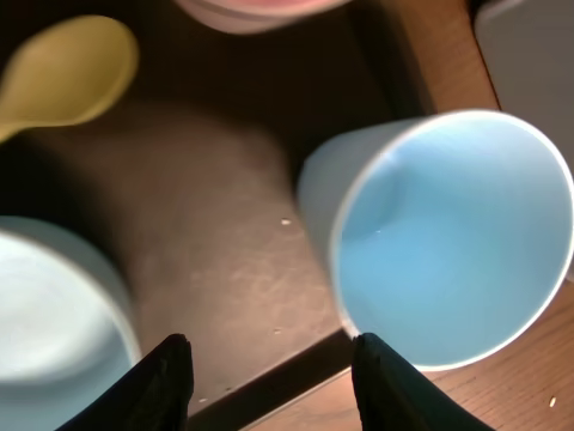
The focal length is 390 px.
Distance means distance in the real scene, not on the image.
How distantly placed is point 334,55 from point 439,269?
0.099 metres

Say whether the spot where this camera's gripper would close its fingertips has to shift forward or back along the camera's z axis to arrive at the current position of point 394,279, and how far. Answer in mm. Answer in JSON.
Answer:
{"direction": "forward", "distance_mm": 61}

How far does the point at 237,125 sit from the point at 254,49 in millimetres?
32

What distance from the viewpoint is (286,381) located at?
20.9cm

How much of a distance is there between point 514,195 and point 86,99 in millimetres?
159

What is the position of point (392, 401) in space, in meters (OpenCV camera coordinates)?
(0.018, 0.032, 0.068)

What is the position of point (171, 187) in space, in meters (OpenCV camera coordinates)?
(-0.052, -0.013, 0.171)

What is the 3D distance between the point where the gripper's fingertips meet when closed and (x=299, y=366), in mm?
123

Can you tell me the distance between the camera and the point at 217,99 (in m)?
0.165

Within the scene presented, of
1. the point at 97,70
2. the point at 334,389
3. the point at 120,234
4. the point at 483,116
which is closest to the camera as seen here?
the point at 483,116

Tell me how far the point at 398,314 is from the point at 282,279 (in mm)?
71

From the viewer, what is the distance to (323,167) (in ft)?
0.479

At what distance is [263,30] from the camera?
6.35 inches

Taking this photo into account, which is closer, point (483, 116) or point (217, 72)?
point (483, 116)

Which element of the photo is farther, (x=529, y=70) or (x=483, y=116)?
(x=529, y=70)

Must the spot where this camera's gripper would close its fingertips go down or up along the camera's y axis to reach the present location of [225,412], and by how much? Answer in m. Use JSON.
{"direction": "down", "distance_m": 0.072}

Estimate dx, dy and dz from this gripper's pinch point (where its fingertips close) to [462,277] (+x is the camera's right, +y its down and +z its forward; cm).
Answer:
(6.6, -1.2, 4.2)

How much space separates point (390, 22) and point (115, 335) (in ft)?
0.628

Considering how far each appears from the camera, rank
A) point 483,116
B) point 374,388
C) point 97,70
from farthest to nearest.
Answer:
point 97,70
point 483,116
point 374,388

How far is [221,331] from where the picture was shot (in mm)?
195

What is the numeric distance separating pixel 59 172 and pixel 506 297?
174 mm

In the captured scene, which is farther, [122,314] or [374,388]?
[122,314]

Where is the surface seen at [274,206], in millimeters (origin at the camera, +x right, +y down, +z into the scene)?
(-6, -4, 182)

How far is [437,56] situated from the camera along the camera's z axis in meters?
0.178

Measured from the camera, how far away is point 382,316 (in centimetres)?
13.3

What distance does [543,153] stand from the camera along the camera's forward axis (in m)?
0.108

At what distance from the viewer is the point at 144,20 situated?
0.152 metres
